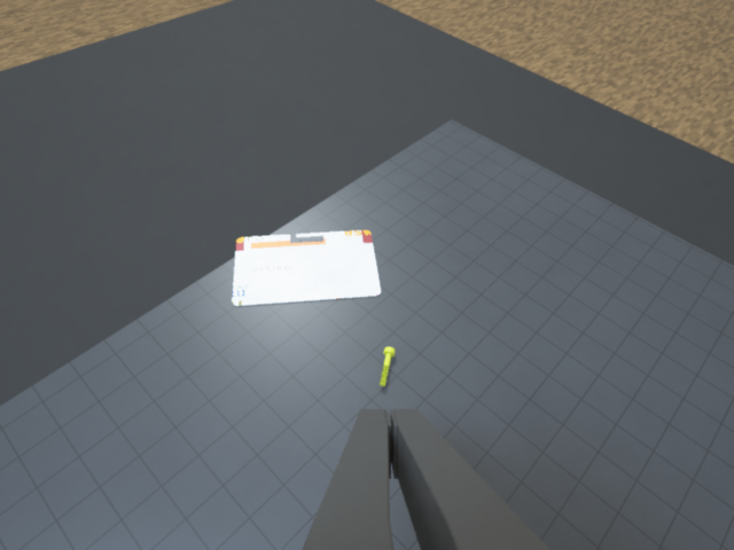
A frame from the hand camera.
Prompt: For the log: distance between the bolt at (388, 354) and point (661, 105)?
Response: 1976mm

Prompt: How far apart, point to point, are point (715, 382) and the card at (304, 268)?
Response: 234mm

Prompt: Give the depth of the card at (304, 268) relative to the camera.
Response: 297mm

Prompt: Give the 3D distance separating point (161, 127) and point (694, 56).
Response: 2398mm

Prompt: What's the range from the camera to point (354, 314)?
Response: 277mm

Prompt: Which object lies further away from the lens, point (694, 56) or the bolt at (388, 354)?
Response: Point (694, 56)

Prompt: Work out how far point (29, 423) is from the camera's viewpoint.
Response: 230mm

